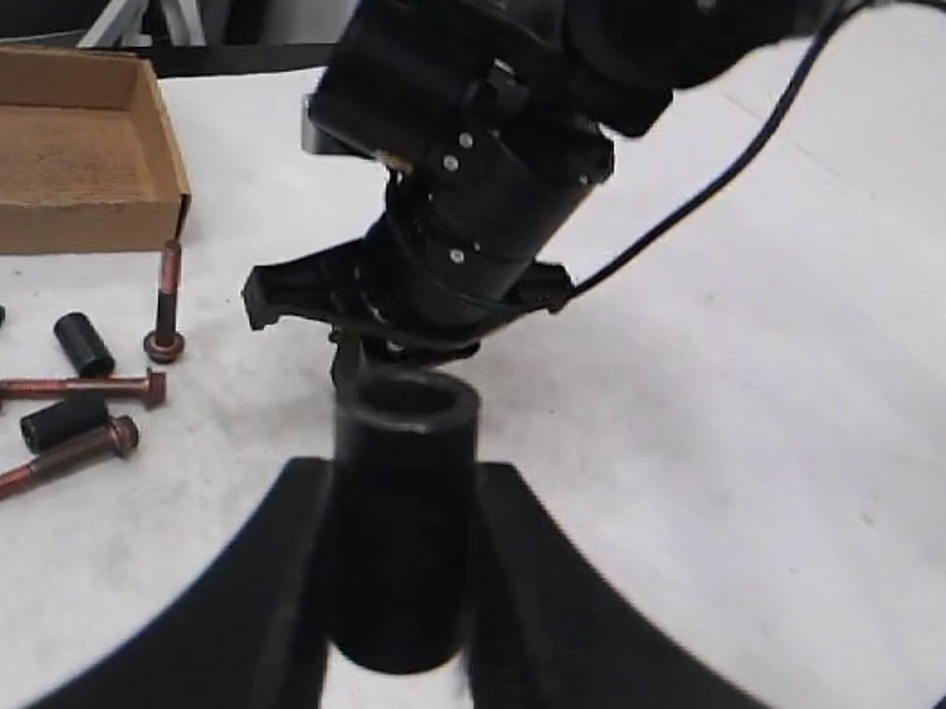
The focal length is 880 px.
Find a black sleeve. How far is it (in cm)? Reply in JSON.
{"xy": [404, 417], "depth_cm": 10.5}
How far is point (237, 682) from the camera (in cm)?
6.7
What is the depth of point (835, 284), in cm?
68.8
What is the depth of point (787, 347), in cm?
60.4
